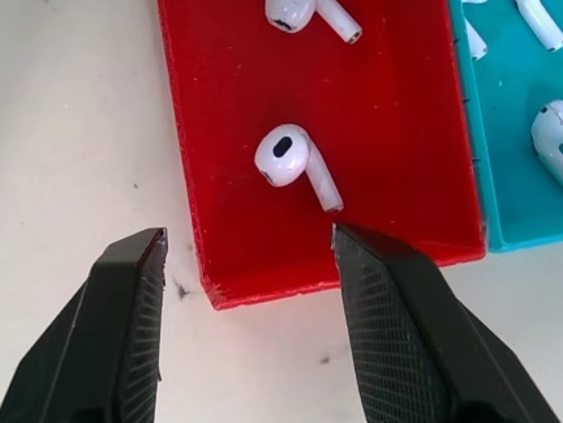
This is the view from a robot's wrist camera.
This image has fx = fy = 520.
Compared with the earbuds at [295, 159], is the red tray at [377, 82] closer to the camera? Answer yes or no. No
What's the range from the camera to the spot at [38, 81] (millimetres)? 172 mm
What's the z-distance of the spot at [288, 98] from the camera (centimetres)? 17.9 cm
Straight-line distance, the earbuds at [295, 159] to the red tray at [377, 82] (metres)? 0.051 m
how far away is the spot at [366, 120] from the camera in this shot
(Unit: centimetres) 18.6 cm
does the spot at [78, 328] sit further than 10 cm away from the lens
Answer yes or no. No
